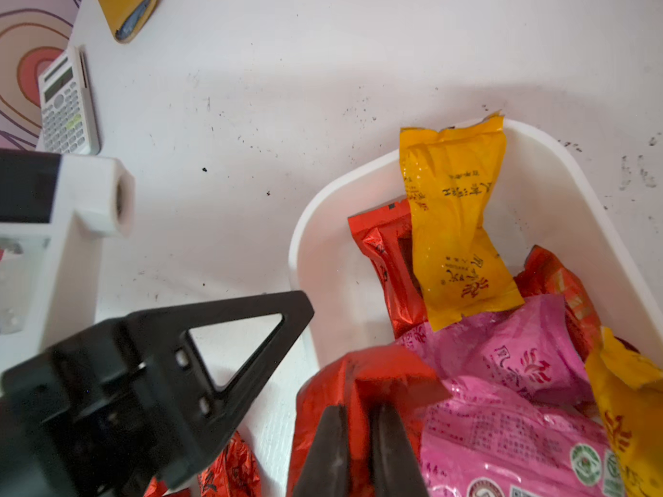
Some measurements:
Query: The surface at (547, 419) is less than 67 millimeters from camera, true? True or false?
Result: false
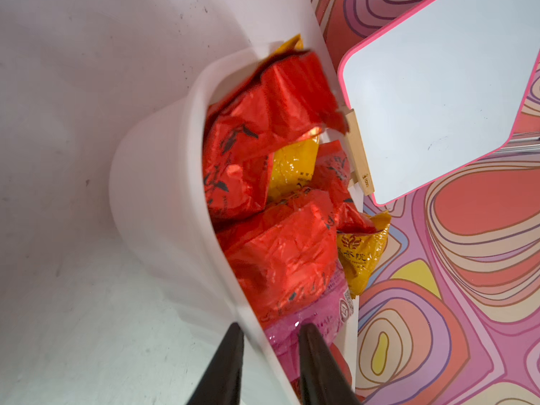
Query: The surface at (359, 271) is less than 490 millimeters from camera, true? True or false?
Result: true
